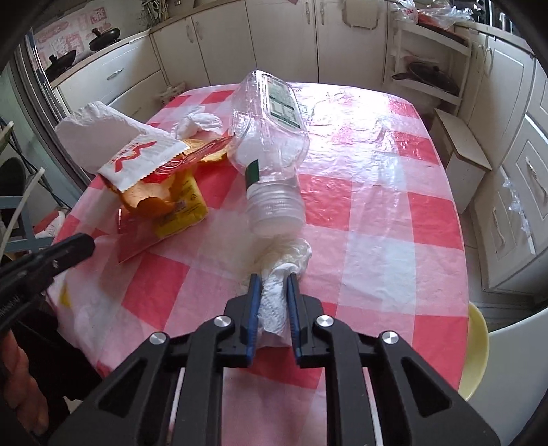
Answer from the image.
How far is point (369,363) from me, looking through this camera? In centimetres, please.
Somewhere near 6.4 centimetres.

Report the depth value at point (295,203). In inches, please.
Around 5.2 inches.

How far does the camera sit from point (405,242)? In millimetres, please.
Its depth is about 139 millimetres.

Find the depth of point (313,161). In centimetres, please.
It's roughly 19.9 centimetres from the lens.

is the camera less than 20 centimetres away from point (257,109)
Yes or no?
Yes.

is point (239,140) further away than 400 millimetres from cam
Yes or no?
No.

